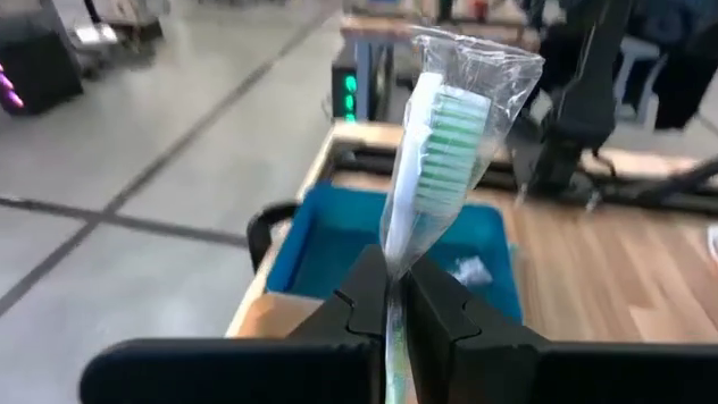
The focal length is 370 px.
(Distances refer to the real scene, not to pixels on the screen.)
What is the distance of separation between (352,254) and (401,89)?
7.704ft

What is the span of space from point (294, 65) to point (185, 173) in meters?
1.876

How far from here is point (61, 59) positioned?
2697mm

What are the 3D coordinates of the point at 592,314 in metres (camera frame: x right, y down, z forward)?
(0.274, 0.133, 0.424)

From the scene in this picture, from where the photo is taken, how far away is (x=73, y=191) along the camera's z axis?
6.465 feet

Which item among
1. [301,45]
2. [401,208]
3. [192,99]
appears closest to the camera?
[401,208]

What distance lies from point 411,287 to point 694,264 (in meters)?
0.605

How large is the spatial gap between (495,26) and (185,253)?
1620mm

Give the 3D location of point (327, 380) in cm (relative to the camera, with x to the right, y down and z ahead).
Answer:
(-0.3, 1.7, 3.5)

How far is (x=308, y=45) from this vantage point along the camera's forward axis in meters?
4.047

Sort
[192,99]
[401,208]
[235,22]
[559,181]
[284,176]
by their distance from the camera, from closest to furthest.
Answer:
[401,208], [559,181], [284,176], [192,99], [235,22]

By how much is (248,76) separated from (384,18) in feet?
6.909

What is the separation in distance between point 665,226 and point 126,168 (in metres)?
2.442

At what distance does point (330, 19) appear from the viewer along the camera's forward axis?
4.873m

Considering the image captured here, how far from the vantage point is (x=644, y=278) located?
469 millimetres

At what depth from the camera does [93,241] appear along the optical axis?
1.683 metres

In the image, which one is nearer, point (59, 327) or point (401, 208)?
point (401, 208)

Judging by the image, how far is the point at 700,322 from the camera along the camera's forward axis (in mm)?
419

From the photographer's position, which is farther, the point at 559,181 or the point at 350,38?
the point at 350,38

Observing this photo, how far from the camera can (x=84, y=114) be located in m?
2.674

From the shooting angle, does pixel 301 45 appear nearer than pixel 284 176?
No

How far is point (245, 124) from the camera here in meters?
2.614

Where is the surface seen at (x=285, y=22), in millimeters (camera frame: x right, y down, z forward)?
(-934, -2298, 4691)
